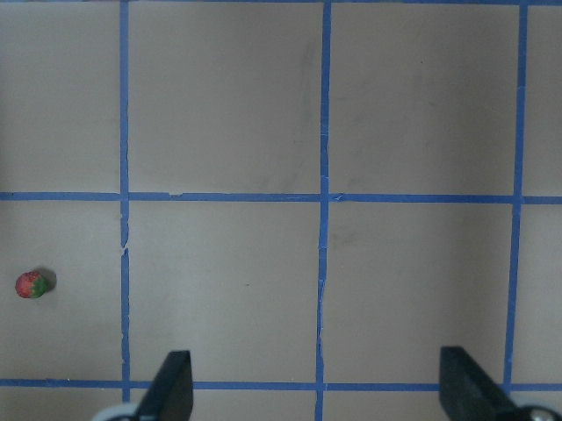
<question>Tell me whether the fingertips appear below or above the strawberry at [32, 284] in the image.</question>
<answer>below</answer>
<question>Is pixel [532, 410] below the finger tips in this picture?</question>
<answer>yes</answer>
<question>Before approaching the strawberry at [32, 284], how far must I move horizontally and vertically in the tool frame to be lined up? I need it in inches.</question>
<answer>12.3 to the left, 2.4 down</answer>
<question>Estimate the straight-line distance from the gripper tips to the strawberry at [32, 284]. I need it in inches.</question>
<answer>17.5</answer>
